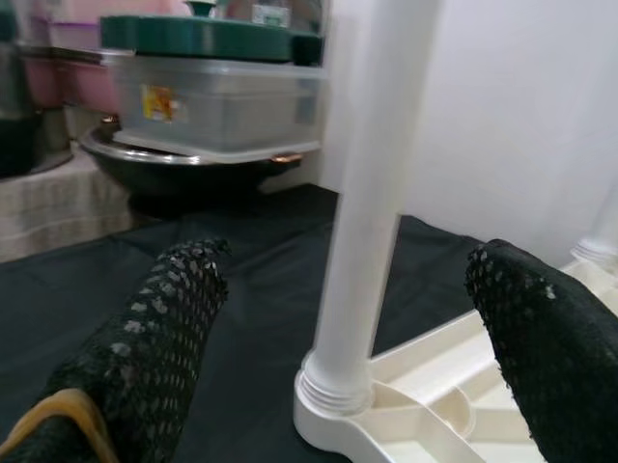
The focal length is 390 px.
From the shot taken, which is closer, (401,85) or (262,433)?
(401,85)

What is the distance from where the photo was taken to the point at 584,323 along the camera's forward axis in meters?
0.064

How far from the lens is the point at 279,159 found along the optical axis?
59.5 centimetres

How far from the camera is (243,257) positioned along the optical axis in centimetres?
46.7

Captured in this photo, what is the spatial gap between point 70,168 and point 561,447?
0.816m

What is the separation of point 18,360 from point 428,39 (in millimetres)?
348

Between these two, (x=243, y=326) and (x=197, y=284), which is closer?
(x=197, y=284)

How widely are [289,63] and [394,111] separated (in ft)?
1.675

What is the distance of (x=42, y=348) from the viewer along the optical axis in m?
0.302

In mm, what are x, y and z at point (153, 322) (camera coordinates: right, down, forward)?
(-27, 16, 65)

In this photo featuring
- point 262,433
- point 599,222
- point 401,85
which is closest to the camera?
point 401,85

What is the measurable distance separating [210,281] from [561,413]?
71mm

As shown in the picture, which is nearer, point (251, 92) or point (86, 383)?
point (86, 383)

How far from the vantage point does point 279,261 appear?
467 millimetres

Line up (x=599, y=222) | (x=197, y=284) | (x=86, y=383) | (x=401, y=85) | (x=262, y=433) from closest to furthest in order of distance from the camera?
1. (x=86, y=383)
2. (x=197, y=284)
3. (x=401, y=85)
4. (x=262, y=433)
5. (x=599, y=222)

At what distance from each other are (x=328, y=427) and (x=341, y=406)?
16 millimetres

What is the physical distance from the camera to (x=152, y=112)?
592mm

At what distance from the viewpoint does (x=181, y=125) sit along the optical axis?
0.571m

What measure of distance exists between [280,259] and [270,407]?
216mm

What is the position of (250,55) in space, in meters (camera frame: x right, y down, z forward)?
(-0.086, -0.239, 0.543)

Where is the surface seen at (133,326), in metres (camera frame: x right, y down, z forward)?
(-0.029, 0.016, 0.062)

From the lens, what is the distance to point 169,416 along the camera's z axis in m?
0.064

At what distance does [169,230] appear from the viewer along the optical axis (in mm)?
511
